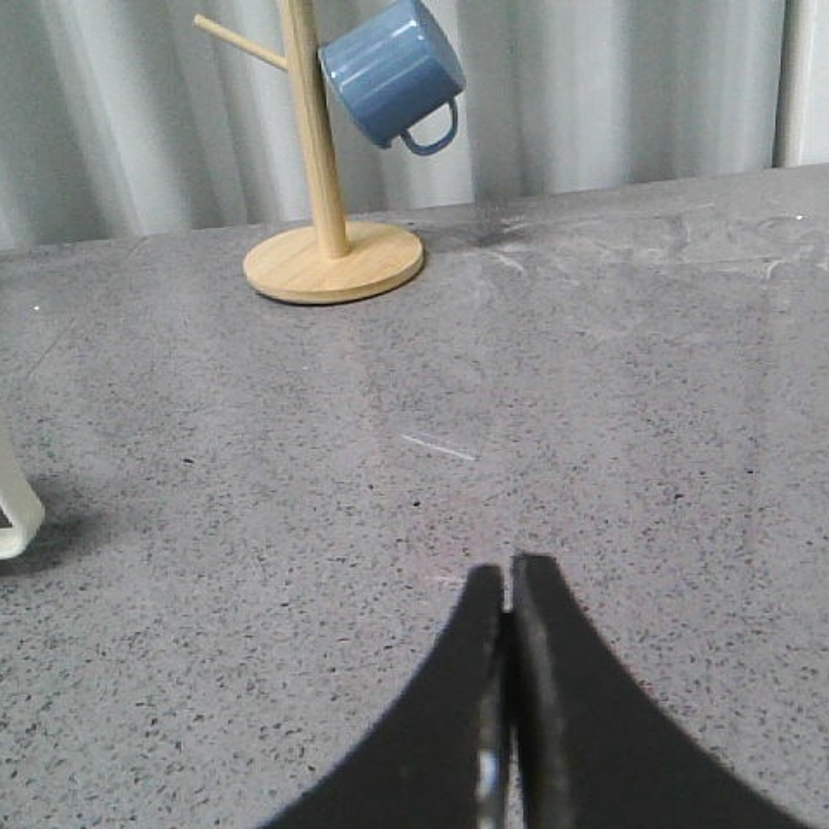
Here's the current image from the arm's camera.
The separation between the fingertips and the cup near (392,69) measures 449 millimetres.
